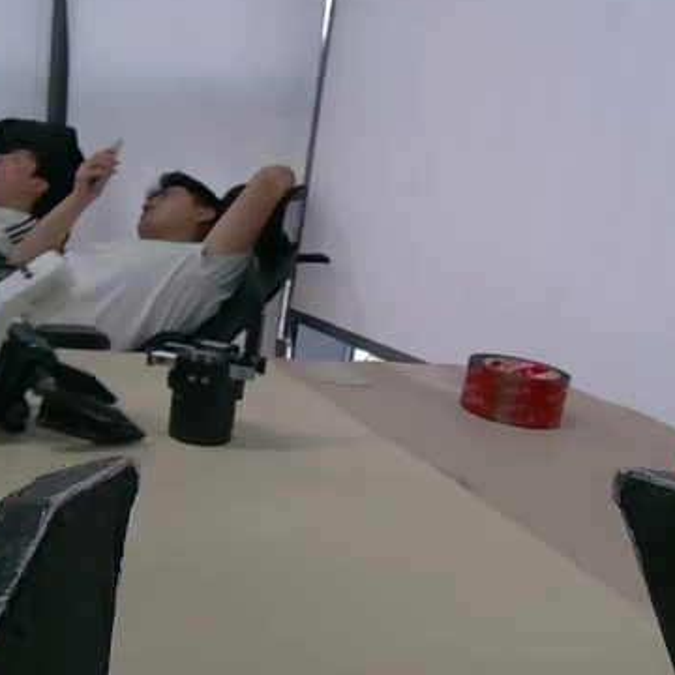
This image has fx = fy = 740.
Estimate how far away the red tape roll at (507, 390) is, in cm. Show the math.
True span ≈ 9.8 cm
Opposite edges: (466, 381), (563, 402)
Span in pixels = √((563 − 466)² + (402 − 381)²) = 99 px
Depth = focal length × true span ÷ span in pixels = 740 × 9.8 ÷ 99 = 73.3 cm
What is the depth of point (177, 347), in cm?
52.4
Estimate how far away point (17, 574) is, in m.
0.066
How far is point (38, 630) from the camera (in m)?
0.068
